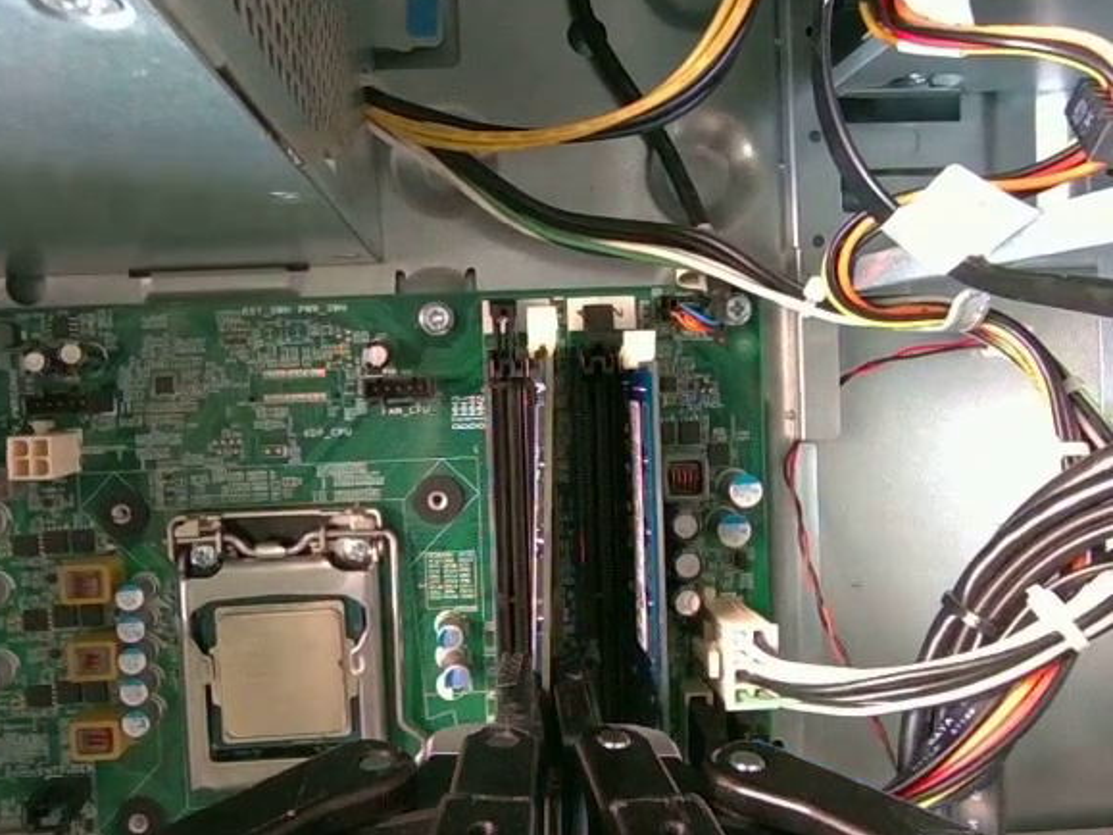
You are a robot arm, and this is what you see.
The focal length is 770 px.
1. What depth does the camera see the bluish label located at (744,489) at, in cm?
17.9 cm
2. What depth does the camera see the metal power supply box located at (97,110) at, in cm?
7.4 cm
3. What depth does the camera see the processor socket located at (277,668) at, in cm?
17.8 cm
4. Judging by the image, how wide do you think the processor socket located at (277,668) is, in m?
0.032 m
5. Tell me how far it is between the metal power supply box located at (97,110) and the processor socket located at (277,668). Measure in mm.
140 mm
